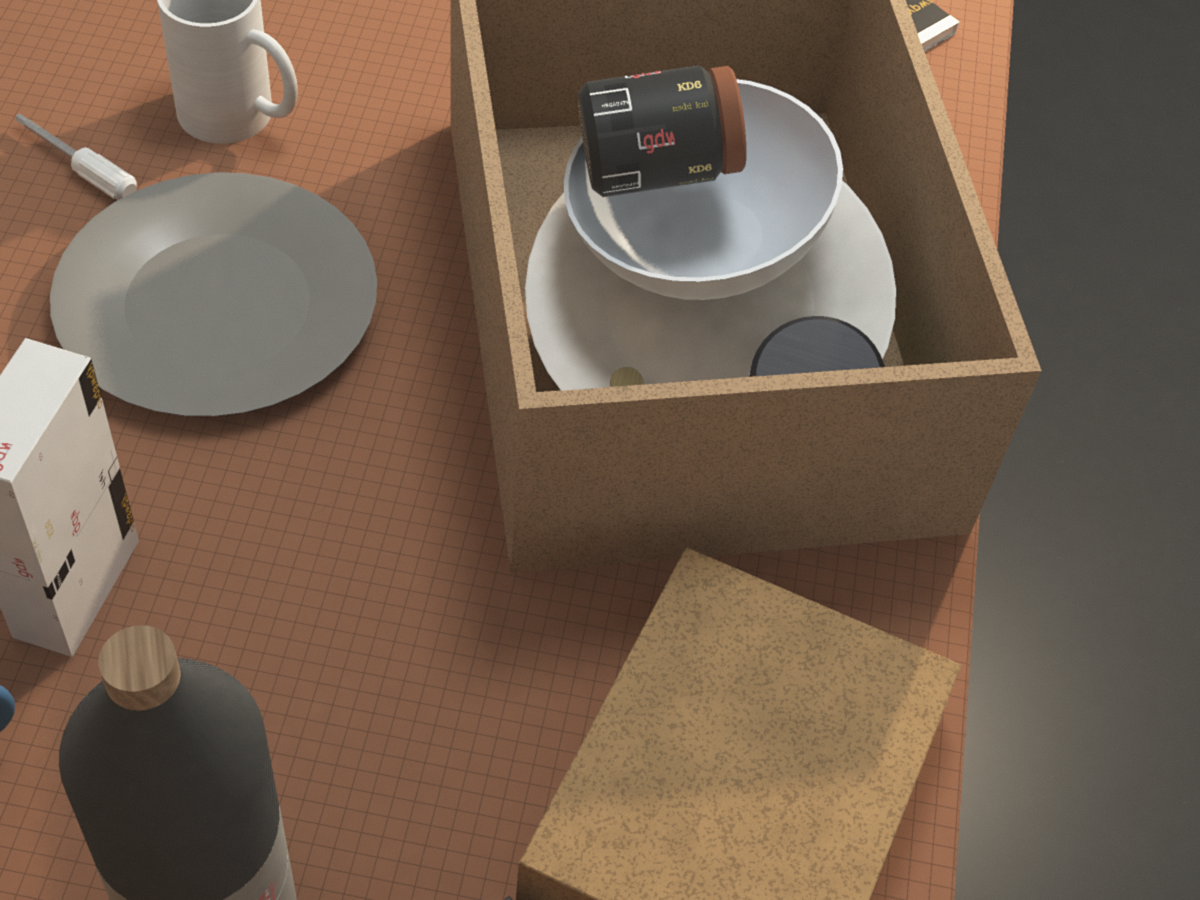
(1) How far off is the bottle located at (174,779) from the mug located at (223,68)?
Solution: approximately 66 centimetres
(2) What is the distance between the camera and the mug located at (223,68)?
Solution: approximately 125 centimetres
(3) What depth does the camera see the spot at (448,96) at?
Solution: approximately 135 centimetres
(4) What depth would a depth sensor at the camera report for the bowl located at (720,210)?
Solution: approximately 119 centimetres
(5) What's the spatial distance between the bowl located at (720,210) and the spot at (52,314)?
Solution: approximately 45 centimetres
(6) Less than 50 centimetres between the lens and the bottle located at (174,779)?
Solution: no
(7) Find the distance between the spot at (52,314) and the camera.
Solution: approximately 117 centimetres
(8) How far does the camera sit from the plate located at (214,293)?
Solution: approximately 121 centimetres
